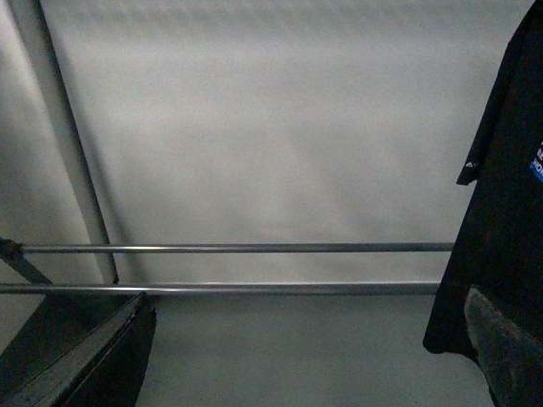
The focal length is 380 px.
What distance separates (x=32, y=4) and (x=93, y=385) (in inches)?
53.42

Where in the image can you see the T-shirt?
[516,228]

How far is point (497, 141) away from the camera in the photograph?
2.256ft

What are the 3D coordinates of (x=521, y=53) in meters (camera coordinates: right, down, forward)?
(0.419, -0.251, 0.639)

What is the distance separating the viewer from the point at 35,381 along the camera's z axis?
6.8 cm

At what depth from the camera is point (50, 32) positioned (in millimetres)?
1154

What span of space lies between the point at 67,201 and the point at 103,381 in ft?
4.81

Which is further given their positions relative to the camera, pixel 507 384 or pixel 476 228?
pixel 476 228

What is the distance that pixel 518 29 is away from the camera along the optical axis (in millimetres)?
635

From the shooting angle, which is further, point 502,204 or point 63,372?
point 502,204

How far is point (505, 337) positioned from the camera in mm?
83

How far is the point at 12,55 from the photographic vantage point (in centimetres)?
109.1

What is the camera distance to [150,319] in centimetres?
9.6

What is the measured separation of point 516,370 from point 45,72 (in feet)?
4.54

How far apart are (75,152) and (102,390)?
1.44m

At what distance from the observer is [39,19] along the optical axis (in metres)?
1.12

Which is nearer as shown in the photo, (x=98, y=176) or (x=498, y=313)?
(x=498, y=313)

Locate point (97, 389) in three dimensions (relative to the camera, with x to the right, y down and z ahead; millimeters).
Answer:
(-33, 36, 71)
